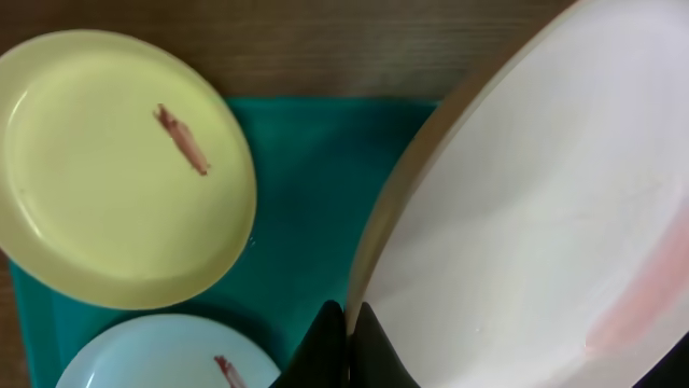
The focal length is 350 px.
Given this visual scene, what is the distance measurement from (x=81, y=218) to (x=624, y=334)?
13.50 inches

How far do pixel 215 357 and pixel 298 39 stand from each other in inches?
9.81

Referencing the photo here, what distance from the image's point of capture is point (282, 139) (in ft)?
0.830

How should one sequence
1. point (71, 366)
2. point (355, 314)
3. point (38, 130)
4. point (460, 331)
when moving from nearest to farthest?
point (355, 314) < point (460, 331) < point (38, 130) < point (71, 366)

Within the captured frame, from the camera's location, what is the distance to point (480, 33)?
0.244 m

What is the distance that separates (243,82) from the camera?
0.249 m

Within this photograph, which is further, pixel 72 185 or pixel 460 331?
pixel 72 185

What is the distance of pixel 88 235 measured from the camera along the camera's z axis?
26.0 cm

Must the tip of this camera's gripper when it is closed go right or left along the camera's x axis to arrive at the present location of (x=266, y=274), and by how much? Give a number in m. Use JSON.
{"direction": "left", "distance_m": 0.062}

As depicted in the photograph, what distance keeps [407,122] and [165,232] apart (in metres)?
0.197

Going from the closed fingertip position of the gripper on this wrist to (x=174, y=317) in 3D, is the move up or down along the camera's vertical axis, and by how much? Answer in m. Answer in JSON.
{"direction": "down", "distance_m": 0.061}

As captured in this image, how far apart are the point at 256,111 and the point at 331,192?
7.9 cm

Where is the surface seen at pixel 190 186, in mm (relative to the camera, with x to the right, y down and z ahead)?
(-115, -6, 255)

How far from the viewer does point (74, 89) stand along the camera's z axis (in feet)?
0.761

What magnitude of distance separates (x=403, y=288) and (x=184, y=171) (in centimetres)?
20.6

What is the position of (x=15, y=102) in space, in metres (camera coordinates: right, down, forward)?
(-0.219, -0.061, 0.229)

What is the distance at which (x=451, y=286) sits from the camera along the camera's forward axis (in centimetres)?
11.2

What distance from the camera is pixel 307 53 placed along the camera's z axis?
0.806 ft

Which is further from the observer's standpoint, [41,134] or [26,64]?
[41,134]

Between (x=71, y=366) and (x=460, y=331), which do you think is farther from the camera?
(x=71, y=366)

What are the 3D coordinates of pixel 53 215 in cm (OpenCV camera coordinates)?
(-21.8, 1.5, 25.6)

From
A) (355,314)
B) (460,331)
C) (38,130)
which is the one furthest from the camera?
(38,130)

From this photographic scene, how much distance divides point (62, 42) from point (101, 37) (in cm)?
2.3

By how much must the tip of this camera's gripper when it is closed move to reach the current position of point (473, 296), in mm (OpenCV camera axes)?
(44, 1, 24)

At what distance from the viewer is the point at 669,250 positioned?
14.7cm

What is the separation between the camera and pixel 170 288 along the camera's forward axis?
0.263 metres

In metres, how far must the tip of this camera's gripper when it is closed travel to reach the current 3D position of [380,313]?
0.014
